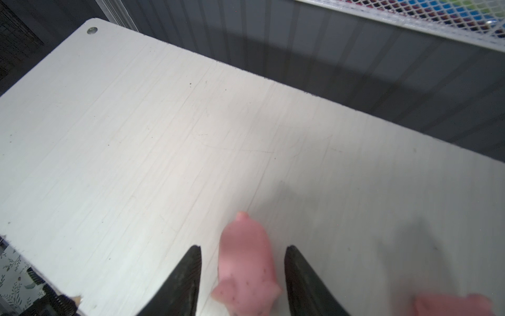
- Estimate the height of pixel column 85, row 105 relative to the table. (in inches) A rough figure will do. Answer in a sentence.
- It's 0 inches up.
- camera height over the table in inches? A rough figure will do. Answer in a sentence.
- The camera is at 5 inches.
